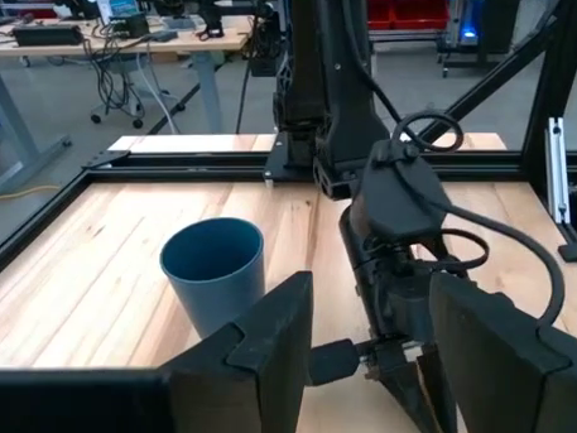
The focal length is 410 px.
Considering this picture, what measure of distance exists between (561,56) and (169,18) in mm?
2210

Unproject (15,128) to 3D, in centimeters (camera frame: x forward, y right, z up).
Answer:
(282.2, -172.8, 56.3)

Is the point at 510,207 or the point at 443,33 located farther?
the point at 443,33

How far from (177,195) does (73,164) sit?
250.1 cm

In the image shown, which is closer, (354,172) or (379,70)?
(354,172)

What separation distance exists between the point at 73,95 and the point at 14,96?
52.6 cm

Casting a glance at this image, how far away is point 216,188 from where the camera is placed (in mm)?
703

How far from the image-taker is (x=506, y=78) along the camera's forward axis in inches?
21.76

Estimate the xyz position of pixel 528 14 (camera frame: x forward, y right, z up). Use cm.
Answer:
(419.0, 262.3, 221.6)

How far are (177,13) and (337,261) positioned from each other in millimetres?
2087

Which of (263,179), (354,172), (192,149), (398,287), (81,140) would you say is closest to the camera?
(398,287)

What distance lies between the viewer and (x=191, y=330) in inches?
17.99

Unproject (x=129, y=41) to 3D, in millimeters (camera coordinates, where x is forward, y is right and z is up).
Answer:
(2083, -761, 849)

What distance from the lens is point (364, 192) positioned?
0.291 meters

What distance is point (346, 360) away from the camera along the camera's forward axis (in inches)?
12.58

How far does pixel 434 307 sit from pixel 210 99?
263.4cm

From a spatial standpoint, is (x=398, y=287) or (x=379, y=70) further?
(x=379, y=70)

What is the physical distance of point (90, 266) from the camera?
566 mm

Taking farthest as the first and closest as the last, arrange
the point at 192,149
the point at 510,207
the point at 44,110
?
the point at 44,110 > the point at 192,149 > the point at 510,207

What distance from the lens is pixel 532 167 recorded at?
614 mm

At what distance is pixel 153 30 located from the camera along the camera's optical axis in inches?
85.15

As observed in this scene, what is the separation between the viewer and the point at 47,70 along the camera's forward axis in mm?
4727
